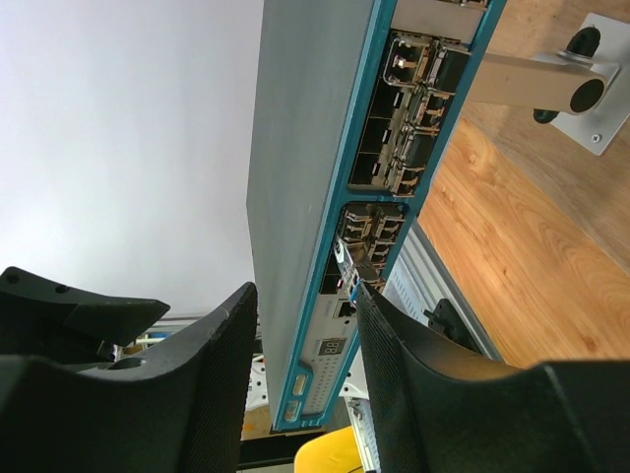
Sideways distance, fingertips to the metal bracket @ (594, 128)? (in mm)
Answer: Looks like 269 millimetres to the right.
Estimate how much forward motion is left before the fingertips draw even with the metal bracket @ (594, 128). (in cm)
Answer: About 22.7 centimetres.
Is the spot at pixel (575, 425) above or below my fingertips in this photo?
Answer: In the photo, the spot at pixel (575, 425) is below the fingertips.
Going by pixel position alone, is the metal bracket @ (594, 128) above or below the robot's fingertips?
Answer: In the frame, the metal bracket @ (594, 128) is above the robot's fingertips.
